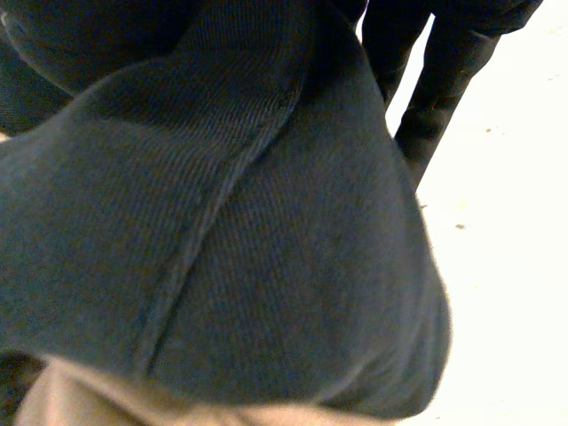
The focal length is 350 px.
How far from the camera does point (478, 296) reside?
44.8 cm

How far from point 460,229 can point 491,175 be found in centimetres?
8.7

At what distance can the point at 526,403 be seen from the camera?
41.5 cm

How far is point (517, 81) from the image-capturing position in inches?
19.32

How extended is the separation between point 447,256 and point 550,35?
35.3cm

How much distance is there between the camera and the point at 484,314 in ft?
1.45

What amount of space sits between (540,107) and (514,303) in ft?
0.89

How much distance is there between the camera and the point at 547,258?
0.44 metres

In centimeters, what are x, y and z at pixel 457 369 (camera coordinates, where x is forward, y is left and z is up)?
(43.6, -22.2, -20.1)

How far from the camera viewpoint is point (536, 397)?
41.4cm

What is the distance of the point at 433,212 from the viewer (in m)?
0.48

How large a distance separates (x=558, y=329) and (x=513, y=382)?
0.277 ft

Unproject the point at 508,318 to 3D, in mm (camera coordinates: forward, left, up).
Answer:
(436, -287, -136)

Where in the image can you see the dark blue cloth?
(222, 222)

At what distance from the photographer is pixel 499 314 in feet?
1.44
